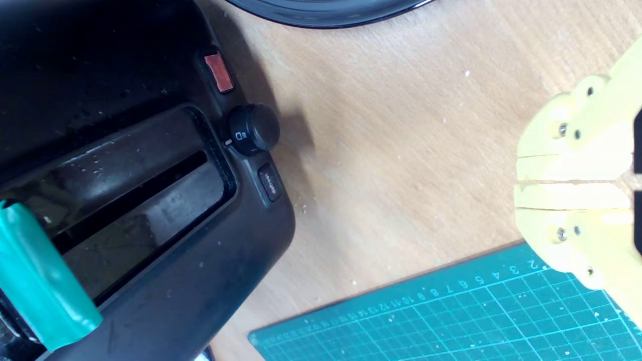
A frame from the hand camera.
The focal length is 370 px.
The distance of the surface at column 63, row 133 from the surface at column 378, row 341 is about 0.35 m.
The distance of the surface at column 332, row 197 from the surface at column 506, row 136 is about 0.15 m.
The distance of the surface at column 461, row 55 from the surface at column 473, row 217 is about 0.12 m.
